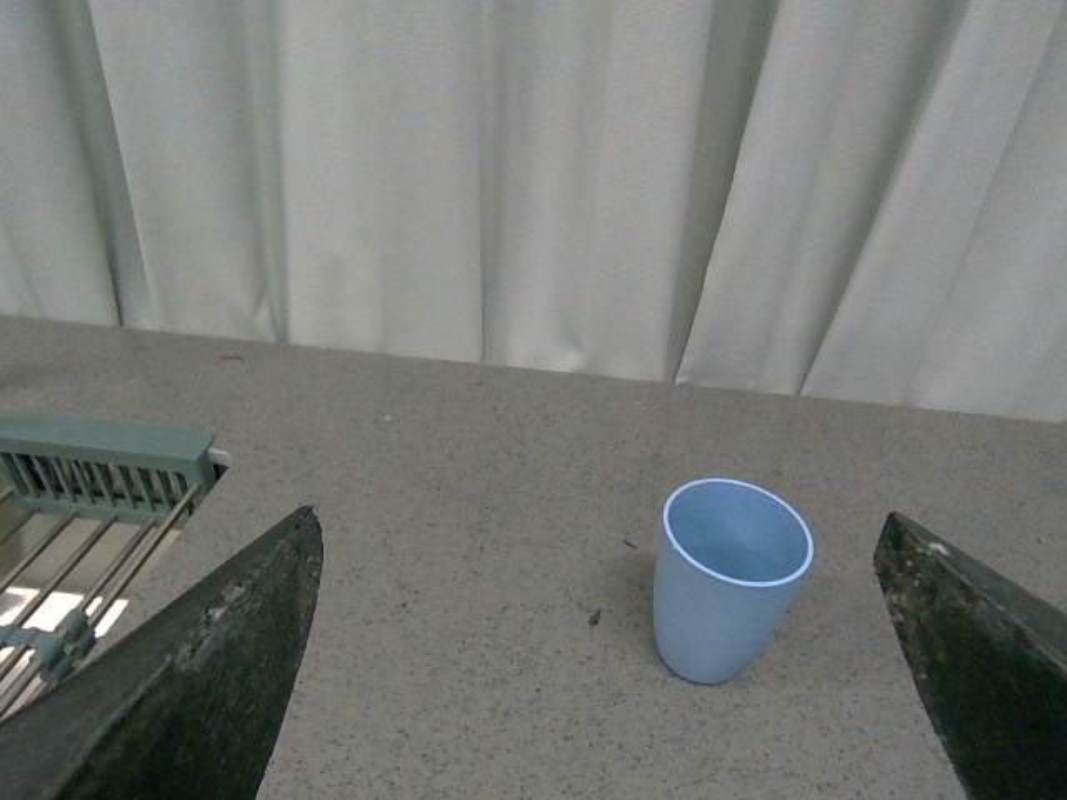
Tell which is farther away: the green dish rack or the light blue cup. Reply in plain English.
The green dish rack.
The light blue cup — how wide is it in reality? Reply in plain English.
Around 0.070 m, I'd say.
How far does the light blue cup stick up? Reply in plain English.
It's 0.104 m tall.
